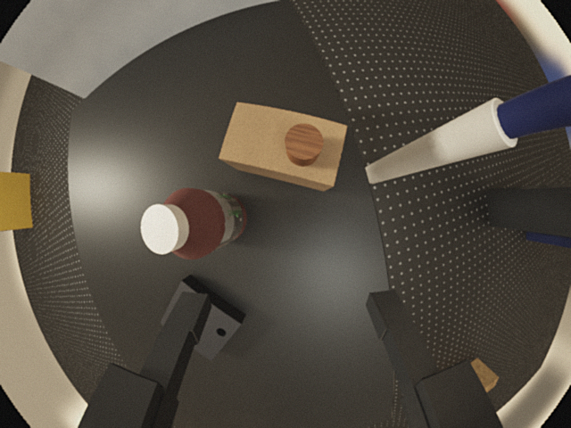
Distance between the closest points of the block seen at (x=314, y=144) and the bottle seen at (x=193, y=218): 29 mm
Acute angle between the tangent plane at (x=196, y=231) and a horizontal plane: 58 degrees
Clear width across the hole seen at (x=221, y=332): 13 mm
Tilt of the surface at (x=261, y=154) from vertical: 90 degrees
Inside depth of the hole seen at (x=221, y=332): 13 mm
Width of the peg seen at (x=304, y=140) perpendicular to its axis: 26 mm
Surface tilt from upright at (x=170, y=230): 90 degrees
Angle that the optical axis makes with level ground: 86 degrees
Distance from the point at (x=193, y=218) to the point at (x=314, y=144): 95 mm
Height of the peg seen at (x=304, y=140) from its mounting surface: 26 mm
